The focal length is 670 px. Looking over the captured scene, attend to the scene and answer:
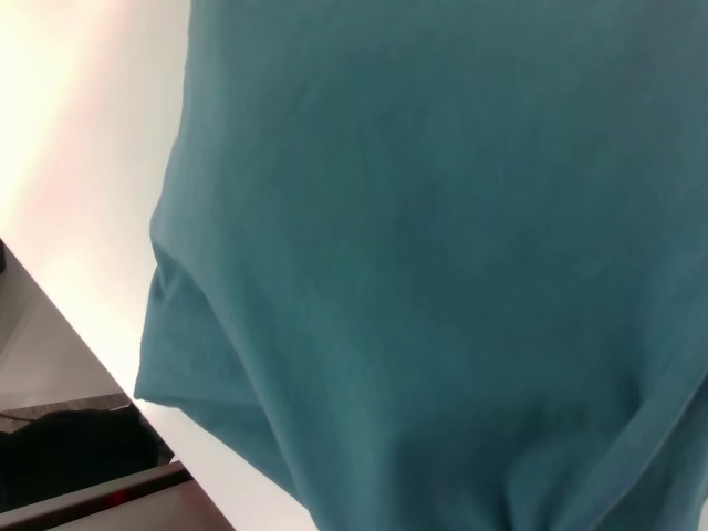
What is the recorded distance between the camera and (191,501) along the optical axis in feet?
2.227

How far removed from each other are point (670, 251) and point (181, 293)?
198 mm

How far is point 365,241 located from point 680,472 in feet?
0.397

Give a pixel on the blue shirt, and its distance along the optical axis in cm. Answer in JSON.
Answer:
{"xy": [444, 243], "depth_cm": 22.1}

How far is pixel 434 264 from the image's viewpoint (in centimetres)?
22.2

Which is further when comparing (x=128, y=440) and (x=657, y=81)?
(x=128, y=440)

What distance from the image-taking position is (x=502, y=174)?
21.8cm

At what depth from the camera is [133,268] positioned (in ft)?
1.130

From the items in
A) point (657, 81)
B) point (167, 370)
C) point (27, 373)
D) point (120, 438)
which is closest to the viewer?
point (657, 81)

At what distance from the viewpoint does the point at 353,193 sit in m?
0.230

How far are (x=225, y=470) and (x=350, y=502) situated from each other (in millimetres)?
107

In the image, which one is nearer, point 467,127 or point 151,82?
point 467,127

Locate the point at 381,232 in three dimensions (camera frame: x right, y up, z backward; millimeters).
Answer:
(7, 12, -226)

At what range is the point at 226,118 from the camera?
9.75 inches

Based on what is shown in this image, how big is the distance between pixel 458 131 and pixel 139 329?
0.202 metres

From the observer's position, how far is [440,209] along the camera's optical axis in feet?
0.729

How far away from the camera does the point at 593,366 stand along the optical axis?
0.207 metres

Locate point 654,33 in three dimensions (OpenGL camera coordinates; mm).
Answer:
(90, 72, -208)
